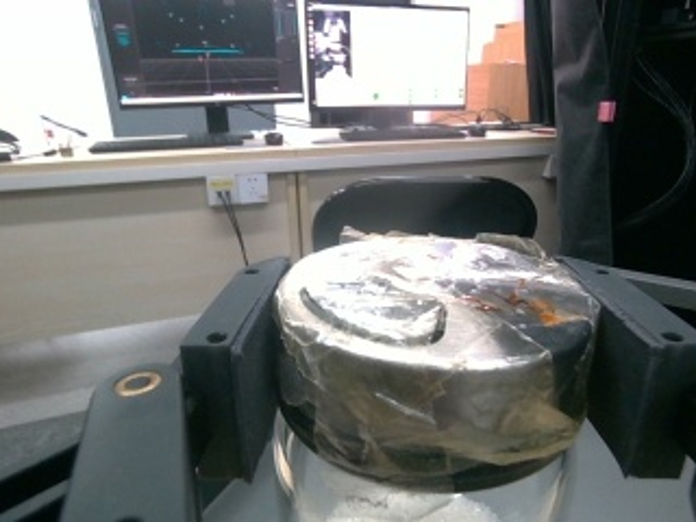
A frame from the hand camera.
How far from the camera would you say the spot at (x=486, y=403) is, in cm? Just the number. 6
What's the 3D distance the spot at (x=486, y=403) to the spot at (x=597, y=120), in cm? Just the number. 146
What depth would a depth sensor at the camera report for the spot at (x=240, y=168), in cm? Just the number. 139
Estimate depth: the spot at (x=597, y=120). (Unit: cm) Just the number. 129
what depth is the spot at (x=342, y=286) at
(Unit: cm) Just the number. 8
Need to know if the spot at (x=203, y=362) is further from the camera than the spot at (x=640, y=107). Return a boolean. false
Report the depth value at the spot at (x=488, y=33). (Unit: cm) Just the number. 214
